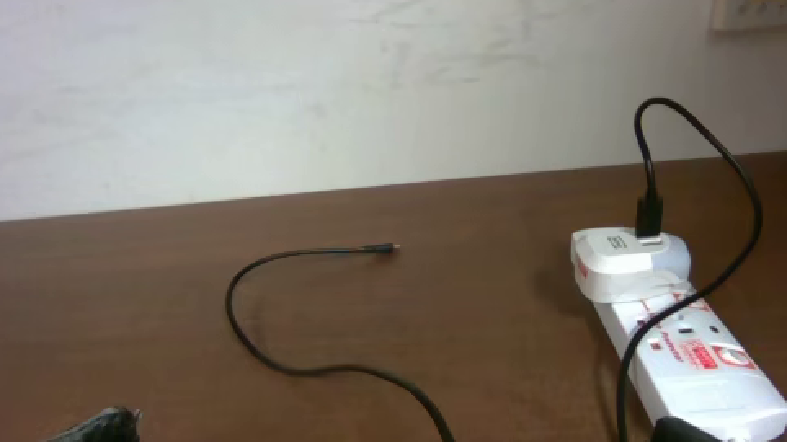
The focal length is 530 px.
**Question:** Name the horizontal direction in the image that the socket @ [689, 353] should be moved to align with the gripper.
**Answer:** left

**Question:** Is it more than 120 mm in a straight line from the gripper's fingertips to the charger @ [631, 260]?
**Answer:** yes

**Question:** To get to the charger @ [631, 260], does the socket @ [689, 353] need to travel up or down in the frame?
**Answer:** up

